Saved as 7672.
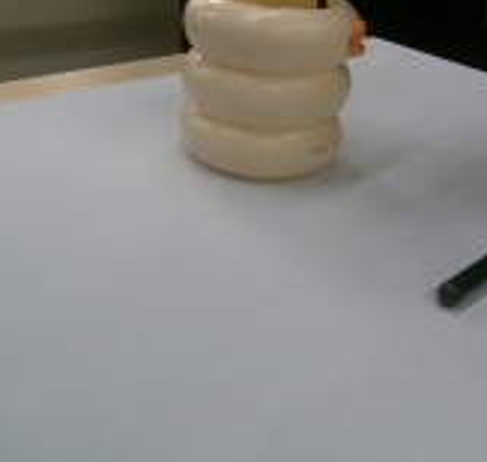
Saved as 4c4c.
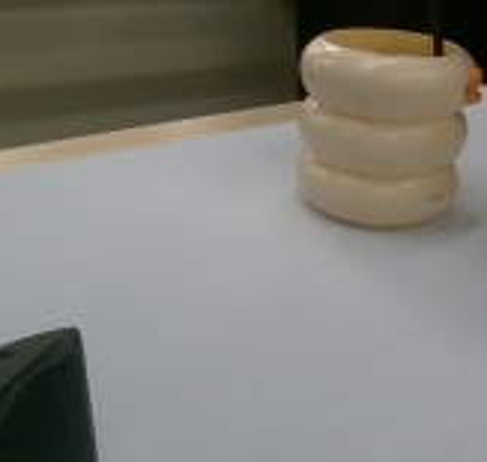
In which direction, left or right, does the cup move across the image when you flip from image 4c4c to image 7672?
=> left
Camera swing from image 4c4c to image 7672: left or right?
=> right
